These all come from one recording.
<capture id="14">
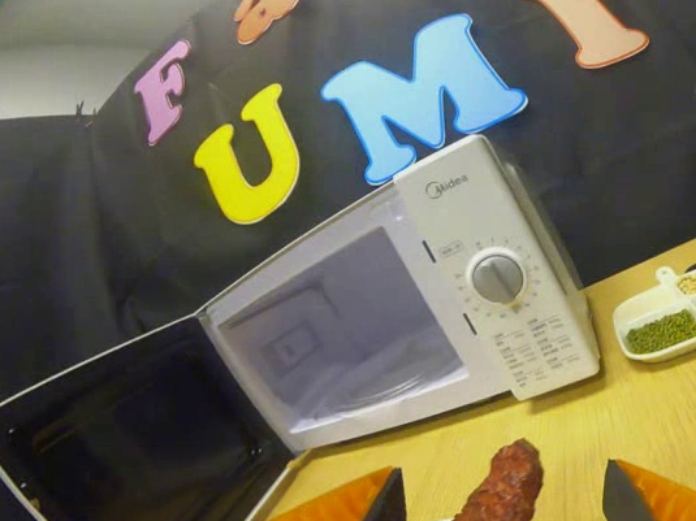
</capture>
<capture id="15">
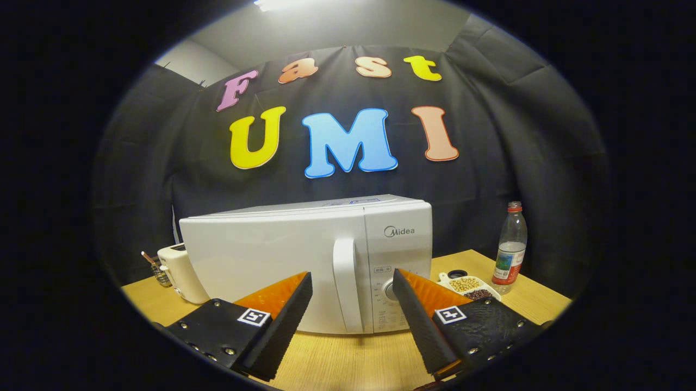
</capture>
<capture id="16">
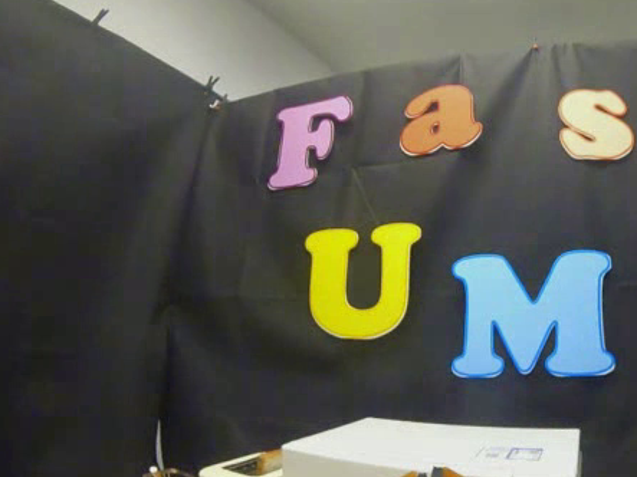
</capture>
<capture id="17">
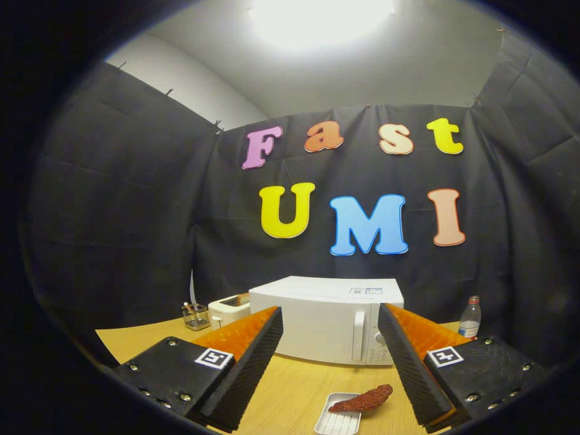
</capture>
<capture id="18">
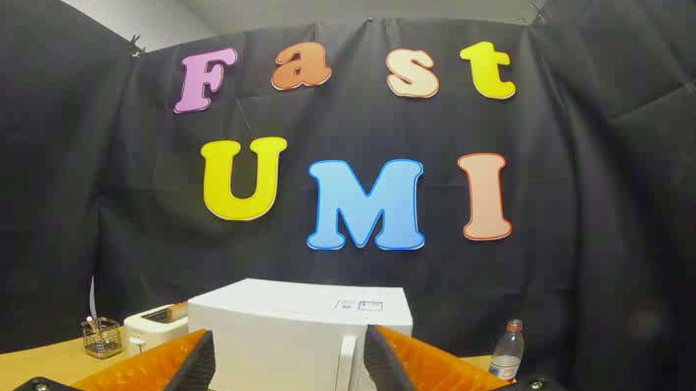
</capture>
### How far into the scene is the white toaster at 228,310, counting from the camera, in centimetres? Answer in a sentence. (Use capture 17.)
The depth of the white toaster at 228,310 is 54.4 cm.

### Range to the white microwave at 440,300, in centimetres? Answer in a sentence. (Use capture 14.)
The camera is separated from the white microwave at 440,300 by 34.4 cm.

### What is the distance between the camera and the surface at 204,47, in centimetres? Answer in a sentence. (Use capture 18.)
The distance between the camera and the surface at 204,47 comes out to 117.3 cm.

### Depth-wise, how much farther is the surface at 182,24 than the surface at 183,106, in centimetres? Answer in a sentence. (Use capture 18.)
Subtracting the depth of the surface at 183,106 from that of the surface at 182,24 gives 92.4 cm.

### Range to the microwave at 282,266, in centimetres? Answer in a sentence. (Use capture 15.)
The distance between the lens and the microwave at 282,266 is 17.8 cm.

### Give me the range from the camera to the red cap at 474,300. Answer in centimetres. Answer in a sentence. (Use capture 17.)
Seen from the camera, the red cap at 474,300 lies at a depth of 30.3 cm.

